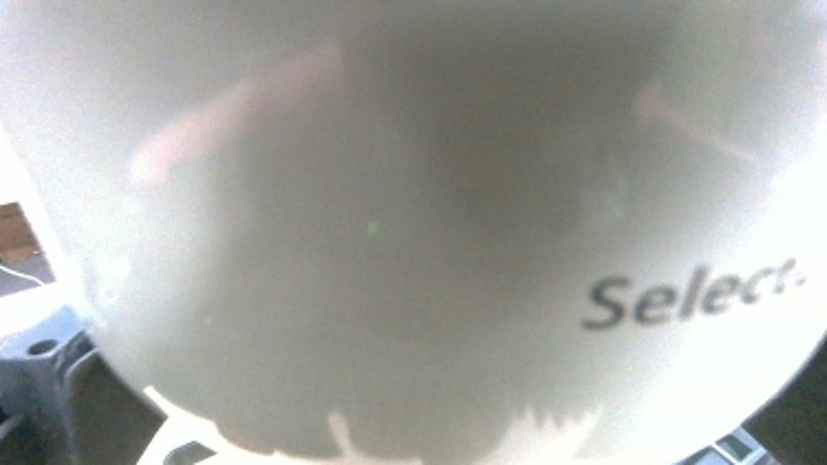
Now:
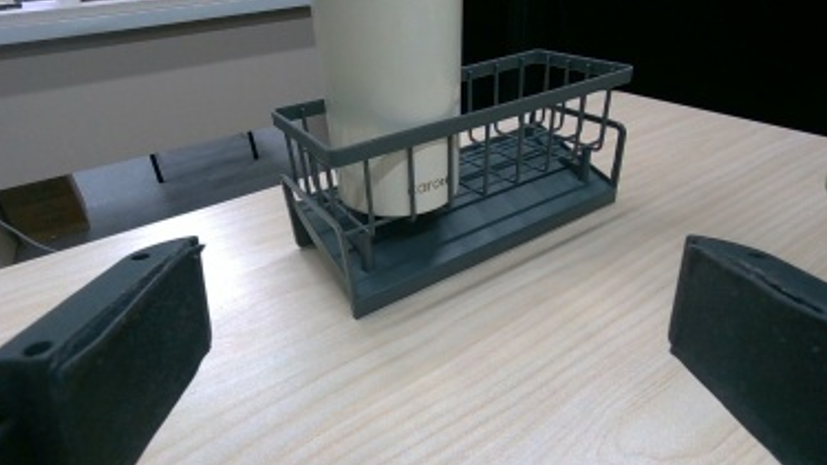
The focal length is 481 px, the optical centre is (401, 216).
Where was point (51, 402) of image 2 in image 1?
on the gripper
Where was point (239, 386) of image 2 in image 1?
out of view
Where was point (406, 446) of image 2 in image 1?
out of view
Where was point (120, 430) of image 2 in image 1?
on the gripper
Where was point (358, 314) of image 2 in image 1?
out of view
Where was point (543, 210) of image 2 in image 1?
out of view
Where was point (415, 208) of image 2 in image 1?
out of view
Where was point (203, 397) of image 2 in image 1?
out of view
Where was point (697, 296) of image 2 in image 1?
on the gripper
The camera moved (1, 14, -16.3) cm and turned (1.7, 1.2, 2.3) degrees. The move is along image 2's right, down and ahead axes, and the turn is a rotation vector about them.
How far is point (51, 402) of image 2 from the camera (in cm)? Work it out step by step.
In image 1: it moves with the camera, so can't triangulate
Depth: about 5.4 cm
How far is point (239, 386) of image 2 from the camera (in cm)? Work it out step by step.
In image 1: out of view, so can't triangulate
Depth: about 24.6 cm
